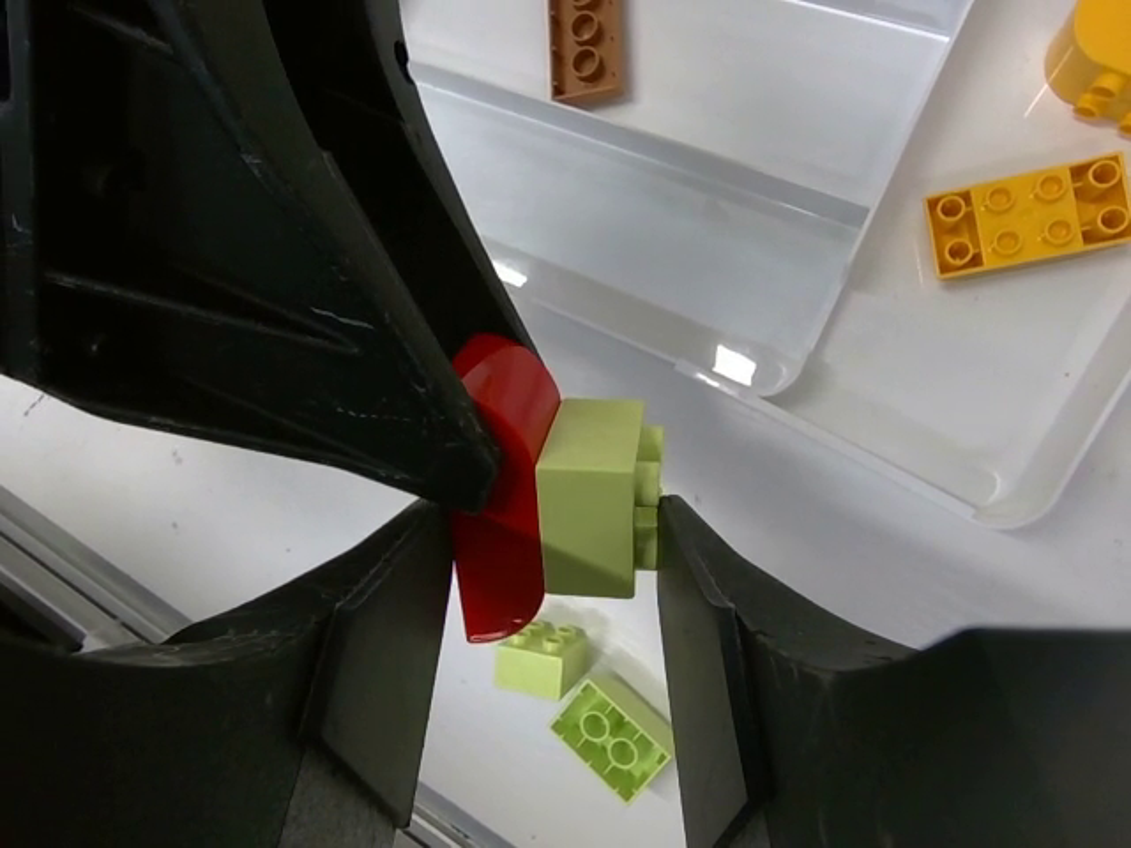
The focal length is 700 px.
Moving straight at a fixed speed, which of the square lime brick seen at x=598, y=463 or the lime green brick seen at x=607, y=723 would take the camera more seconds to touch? The lime green brick
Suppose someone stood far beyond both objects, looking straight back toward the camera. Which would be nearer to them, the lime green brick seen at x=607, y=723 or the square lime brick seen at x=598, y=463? The lime green brick
